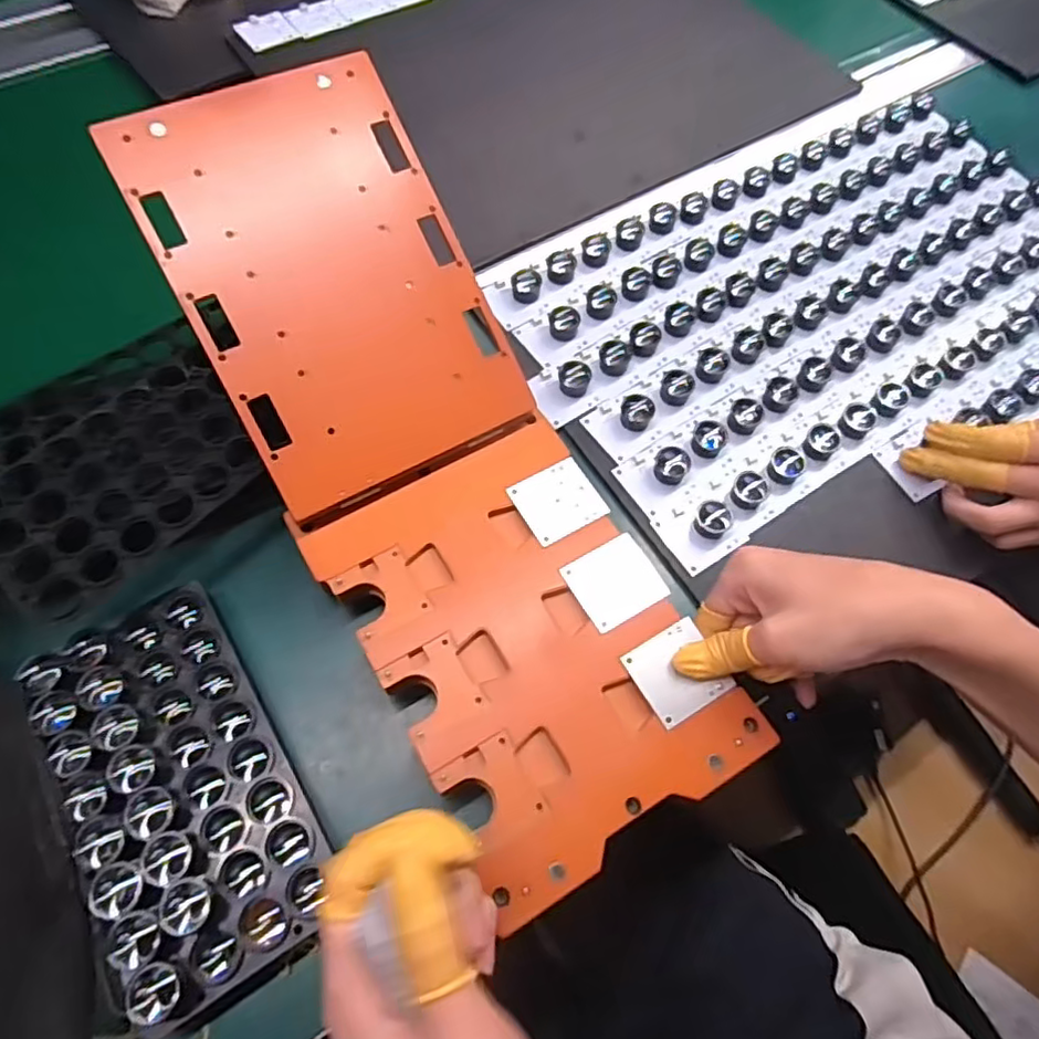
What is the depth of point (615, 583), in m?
0.389
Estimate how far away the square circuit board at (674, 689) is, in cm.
36.8
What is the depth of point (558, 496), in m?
0.413
